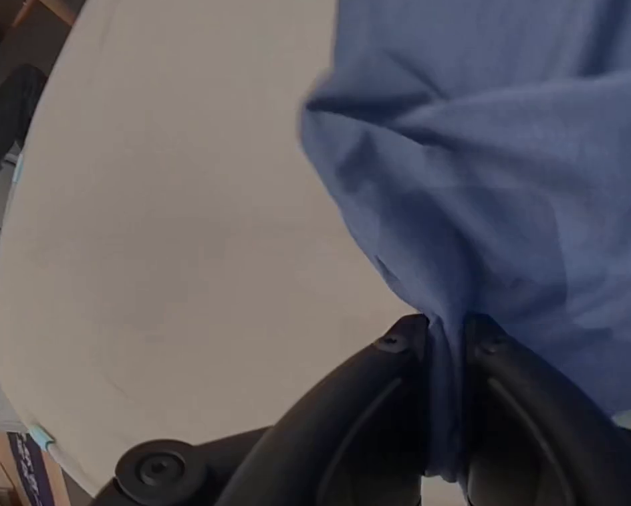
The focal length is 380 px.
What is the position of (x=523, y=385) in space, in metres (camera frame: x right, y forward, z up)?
(0.041, 0.071, -0.031)

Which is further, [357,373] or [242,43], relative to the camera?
[242,43]

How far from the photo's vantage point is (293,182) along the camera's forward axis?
190 millimetres

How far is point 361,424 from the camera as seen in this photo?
75 mm

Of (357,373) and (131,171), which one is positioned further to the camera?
(131,171)

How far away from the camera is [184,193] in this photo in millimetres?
239

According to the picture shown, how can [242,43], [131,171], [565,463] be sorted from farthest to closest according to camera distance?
1. [131,171]
2. [242,43]
3. [565,463]

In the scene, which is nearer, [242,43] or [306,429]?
[306,429]

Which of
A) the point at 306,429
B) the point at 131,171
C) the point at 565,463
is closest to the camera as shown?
the point at 565,463

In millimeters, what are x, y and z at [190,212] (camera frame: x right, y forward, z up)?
(-79, 235, 21)

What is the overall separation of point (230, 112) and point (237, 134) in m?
0.019

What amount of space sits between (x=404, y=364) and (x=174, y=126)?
23.7 centimetres

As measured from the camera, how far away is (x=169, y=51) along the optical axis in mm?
294

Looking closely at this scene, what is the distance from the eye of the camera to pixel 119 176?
0.969 ft

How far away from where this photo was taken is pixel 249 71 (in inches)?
8.76

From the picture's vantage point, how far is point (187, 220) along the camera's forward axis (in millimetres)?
237

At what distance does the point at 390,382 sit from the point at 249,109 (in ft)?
0.591

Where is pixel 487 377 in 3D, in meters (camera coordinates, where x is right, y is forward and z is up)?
(0.037, 0.080, -0.031)

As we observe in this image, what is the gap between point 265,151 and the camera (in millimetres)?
203

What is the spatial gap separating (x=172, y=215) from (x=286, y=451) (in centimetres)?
20.8

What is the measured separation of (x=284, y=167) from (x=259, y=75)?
0.069 m

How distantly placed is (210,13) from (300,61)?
140mm

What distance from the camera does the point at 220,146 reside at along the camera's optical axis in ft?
0.739
